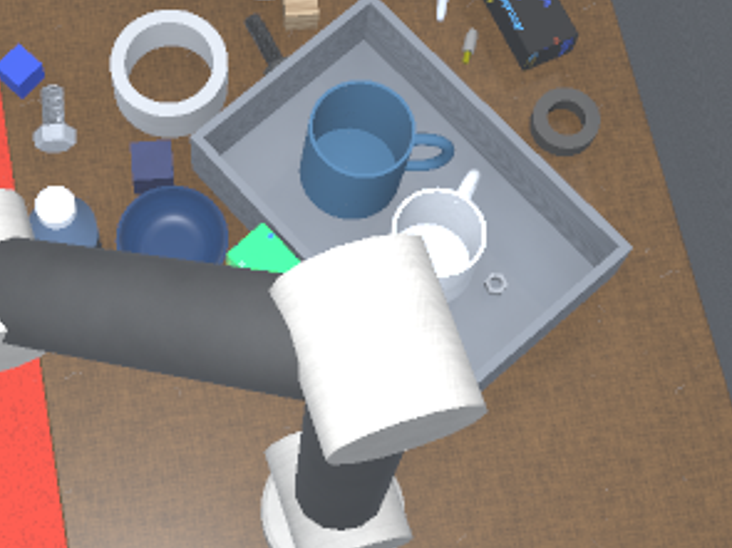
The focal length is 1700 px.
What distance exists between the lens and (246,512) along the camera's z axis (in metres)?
1.368

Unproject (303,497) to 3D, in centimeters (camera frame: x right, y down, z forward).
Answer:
(-4.4, 15.4, 119.3)

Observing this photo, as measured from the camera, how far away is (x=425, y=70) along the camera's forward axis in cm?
143.5

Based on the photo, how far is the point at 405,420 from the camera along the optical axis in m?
0.822

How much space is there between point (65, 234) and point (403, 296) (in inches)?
19.50

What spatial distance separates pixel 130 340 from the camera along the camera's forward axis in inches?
36.14

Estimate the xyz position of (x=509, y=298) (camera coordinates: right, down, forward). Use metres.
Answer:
(0.117, 0.020, 1.434)

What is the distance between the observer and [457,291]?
140.9cm

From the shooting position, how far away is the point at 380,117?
4.651 ft

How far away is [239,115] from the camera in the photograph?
140.4 cm

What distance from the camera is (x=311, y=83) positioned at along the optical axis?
58.22 inches
